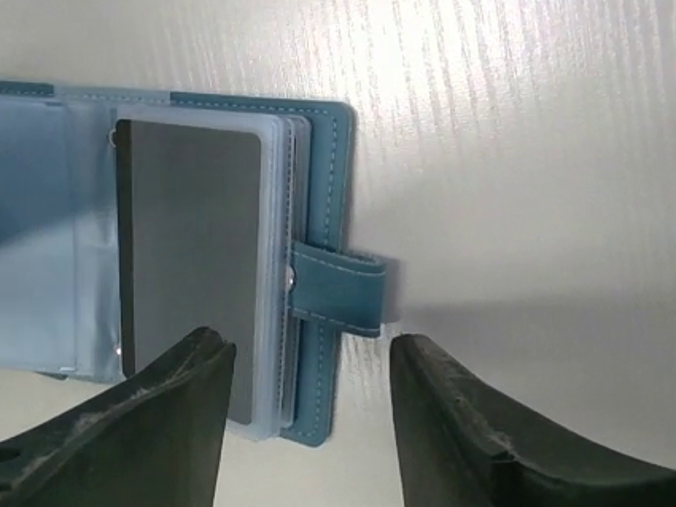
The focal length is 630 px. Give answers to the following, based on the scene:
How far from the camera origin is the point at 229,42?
7.08 inches

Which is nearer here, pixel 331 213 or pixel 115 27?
pixel 331 213

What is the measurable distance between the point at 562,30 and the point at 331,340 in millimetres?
101

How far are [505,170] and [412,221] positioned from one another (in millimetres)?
27

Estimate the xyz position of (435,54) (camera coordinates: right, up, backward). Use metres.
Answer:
(0.024, 0.050, -0.159)

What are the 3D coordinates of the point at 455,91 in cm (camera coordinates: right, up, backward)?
(2.9, 4.1, -15.8)

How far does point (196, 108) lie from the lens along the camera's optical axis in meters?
0.186

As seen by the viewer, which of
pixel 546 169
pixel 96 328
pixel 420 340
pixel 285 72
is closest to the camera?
pixel 420 340

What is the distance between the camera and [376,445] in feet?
0.613

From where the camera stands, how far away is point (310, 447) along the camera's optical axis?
194 millimetres

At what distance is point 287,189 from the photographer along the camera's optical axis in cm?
16.8

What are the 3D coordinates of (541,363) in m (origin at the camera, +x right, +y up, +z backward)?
(0.053, -0.029, -0.163)

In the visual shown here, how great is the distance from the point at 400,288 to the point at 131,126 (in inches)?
3.68

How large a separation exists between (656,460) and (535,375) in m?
0.035

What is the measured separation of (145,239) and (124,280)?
17 mm

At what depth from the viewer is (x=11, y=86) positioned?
0.214m

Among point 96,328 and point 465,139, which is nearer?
point 465,139

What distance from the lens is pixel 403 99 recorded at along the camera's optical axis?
0.164 m

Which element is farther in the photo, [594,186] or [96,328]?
[96,328]

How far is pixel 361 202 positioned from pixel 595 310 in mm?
66

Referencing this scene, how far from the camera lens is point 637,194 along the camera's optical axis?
14.7 centimetres

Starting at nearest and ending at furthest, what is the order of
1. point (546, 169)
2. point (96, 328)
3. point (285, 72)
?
point (546, 169), point (285, 72), point (96, 328)

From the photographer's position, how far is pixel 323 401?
0.188 meters
